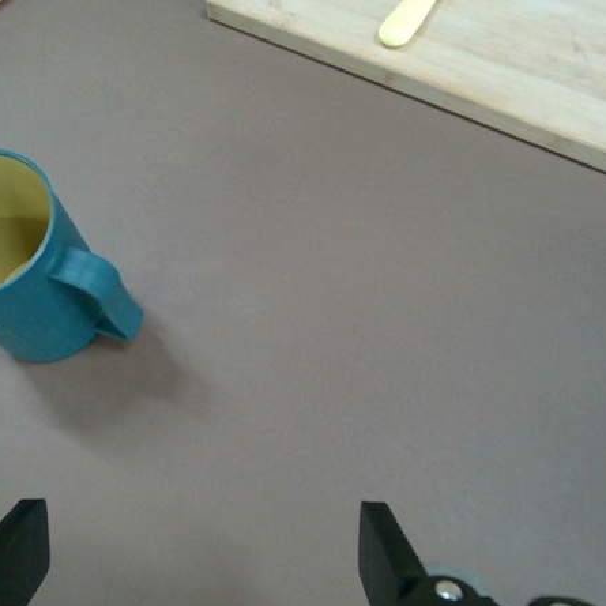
Prompt: how far sideways is the cutting board near <567, 75> from the tool tip
[centimeters] A rough figure will do.
Response: 23 centimetres to the right

Prompt: Which one, up or down in the camera frame, makes the tool point straight at the cutting board near <567, 75>?
Response: Up

Prompt: depth from camera for the cutting board near <567, 75>
[centimeters] A rough figure will do.
Response: 34 centimetres

